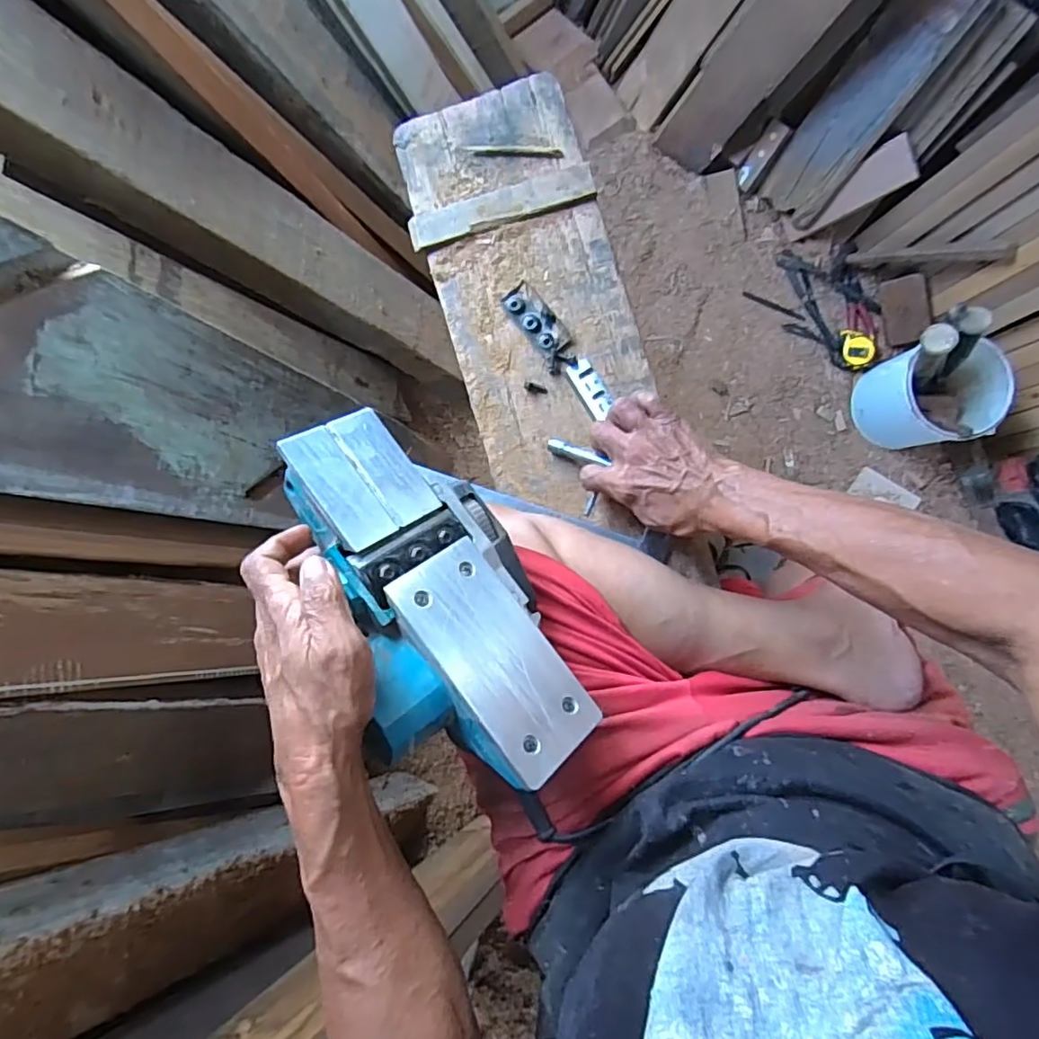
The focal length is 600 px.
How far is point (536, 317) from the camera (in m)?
0.626
